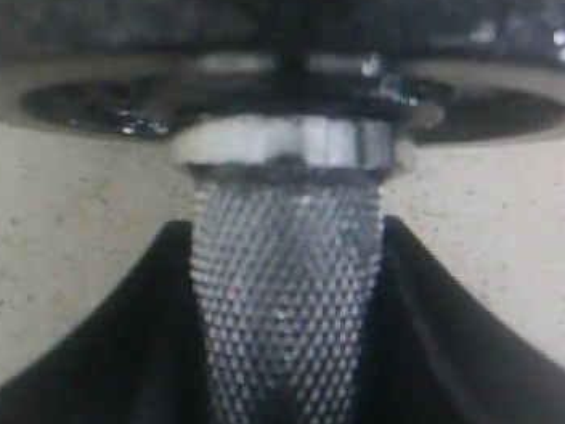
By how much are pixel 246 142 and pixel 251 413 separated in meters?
0.033

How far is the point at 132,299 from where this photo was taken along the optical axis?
0.325 feet

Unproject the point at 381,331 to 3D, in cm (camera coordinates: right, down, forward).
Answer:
(1.2, 1.5, 10.2)

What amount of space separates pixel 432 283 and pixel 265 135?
30mm

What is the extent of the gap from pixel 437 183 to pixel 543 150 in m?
0.026

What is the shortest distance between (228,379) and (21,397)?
0.090 ft

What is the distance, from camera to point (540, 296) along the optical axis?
171mm

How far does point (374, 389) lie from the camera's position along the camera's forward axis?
4.03 inches

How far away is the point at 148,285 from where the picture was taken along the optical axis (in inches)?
4.03

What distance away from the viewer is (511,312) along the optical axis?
6.69 inches

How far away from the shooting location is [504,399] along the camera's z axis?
0.076 m

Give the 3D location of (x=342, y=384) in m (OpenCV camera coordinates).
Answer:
(0.007, 0.021, 0.099)

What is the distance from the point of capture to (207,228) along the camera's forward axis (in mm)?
98

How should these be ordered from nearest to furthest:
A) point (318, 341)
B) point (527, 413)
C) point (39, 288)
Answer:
1. point (527, 413)
2. point (318, 341)
3. point (39, 288)

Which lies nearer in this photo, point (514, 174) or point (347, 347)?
point (347, 347)

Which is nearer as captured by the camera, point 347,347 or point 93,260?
point 347,347

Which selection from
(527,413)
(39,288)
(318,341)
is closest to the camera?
(527,413)

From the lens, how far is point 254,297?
0.095 meters

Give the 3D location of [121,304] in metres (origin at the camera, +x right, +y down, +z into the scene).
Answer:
(-0.020, 0.011, 0.098)

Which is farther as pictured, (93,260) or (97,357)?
(93,260)

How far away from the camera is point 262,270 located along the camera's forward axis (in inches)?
3.72
